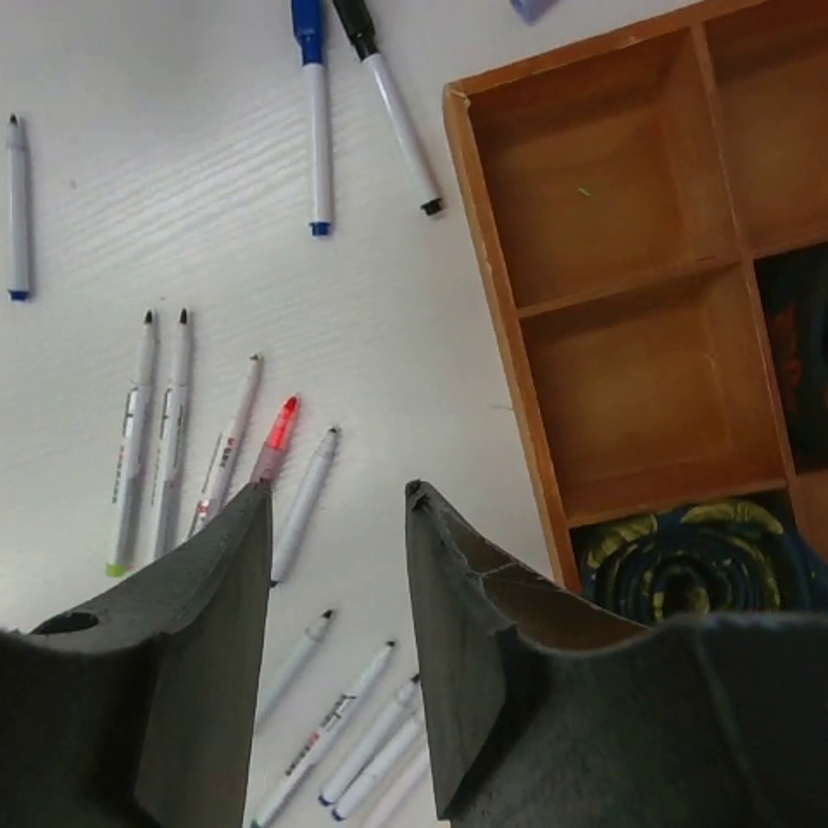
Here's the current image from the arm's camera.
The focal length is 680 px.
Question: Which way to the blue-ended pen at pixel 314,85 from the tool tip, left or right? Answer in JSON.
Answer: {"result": "left"}

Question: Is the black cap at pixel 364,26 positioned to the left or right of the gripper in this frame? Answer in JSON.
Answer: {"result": "right"}

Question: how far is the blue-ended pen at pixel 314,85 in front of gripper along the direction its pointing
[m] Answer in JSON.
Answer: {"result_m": 0.213}

